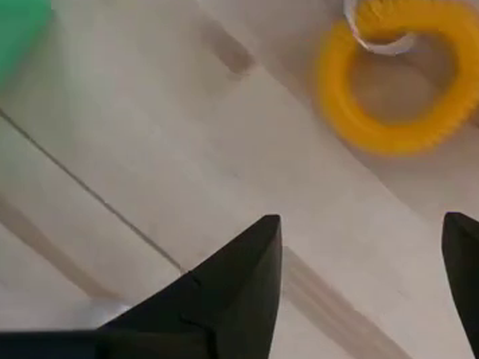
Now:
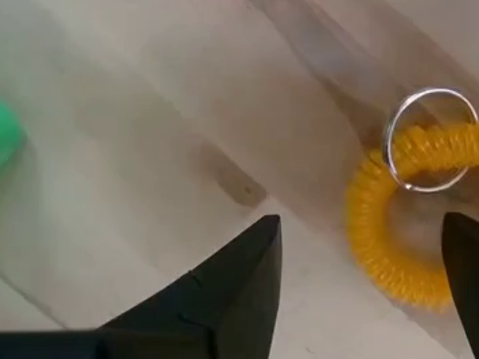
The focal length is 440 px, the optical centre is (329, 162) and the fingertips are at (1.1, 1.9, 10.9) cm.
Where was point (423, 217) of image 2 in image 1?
[379, 81]
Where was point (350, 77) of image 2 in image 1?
out of view
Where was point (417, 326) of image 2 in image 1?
[377, 179]
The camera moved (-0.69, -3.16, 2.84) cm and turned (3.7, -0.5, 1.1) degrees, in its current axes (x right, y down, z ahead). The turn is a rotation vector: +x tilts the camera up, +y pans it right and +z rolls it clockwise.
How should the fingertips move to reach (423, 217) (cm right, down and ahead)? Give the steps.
In image 1: (379, 81)
Lens distortion: small
Corrected for the turn = (379, 81) rotated by (-3.7, 0.5, -1.1) degrees = (381, 109)
Shift in y = 109 - 217 = -108 px
Pixels from centre = 109 - 162 = -53 px
Depth = (focal length * move down - pixels from centre * move ahead) / shift = (440 * (-3.16) - (-53) * 2.84) / (-108) = (-1390.4 - (-150.52)) / (-108) = -1239.88 / (-108) = 11.5 cm
Right of the camera = (x - centre x) * depth / focal length = (423 - 329) * 11.5 / 440 = 2.5 cm
Down from the camera = (y - centre y) * depth / focal length = (217 - 162) * 11.5 / 440 = 1.4 cm
From the fingertips = (right, down, depth) - fingertips = (2.5, 1.4, 11.5) - (1.1, 1.9, 10.9) = (1.4, -0.5, 0.6) cm
Would the fingertips close on that exact spot? maybe
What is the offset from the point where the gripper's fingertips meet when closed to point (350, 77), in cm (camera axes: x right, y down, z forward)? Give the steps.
In image 1: out of view, so can't triangulate
Estimated depth ≈ 10.6 cm
Right of the camera = (x - centre x) * depth / focal length = (350 - 329) * 10.6 / 440 = 0.5 cm
Down from the camera = (y - centre y) * depth / focal length = (77 - 162) * 10.6 / 440 = -2.0 cm
From the fingertips = (right, down, depth) - fingertips = (0.5, -2.0, 10.6) - (1.1, 1.9, 10.9) = (-0.6, -3.9, -0.3) cm
Would the fingertips close on that exact spot? no
